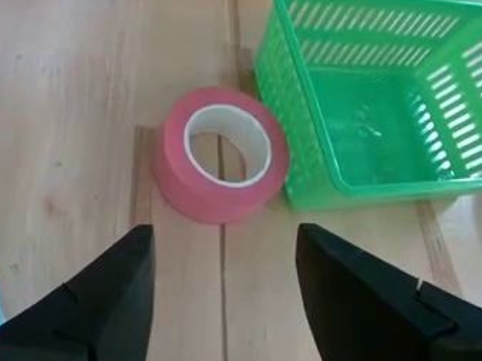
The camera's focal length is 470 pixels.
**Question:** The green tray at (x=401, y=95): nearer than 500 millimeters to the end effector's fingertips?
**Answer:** yes

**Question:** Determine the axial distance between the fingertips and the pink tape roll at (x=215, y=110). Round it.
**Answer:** That'd be 0.12 meters.

